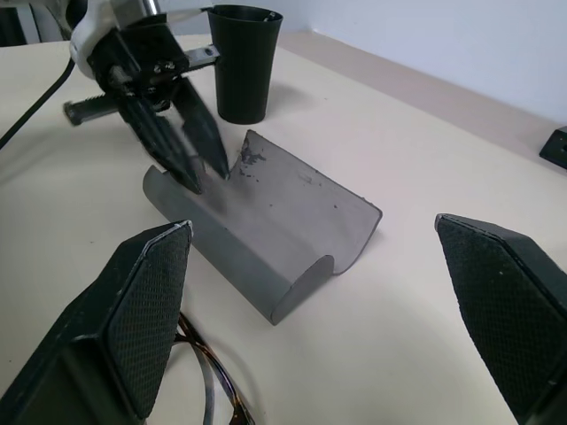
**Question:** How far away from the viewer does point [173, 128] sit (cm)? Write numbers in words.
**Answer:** Twenty-four centimetres.

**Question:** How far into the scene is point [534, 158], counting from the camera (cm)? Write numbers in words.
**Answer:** Forty-five centimetres.

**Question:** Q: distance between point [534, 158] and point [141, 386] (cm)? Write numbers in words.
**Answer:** Fifty-four centimetres.

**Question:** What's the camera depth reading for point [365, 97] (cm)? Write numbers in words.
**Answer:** Fifty-five centimetres.

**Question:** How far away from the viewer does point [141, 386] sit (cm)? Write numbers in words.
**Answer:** Seven centimetres.

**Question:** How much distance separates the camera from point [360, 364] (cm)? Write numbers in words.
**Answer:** Twenty centimetres.

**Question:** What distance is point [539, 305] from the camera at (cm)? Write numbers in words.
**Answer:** Six centimetres.

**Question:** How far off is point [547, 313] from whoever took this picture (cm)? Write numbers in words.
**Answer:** Six centimetres.

